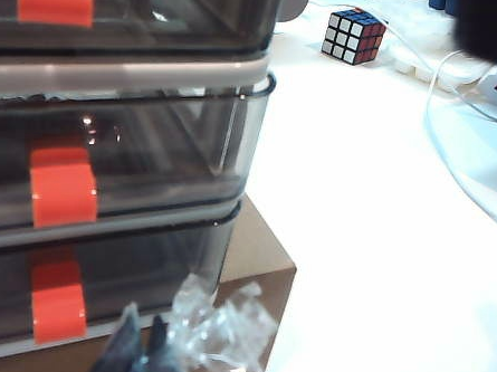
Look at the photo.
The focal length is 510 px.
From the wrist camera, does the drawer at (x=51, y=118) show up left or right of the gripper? left
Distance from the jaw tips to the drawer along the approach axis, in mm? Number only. 62
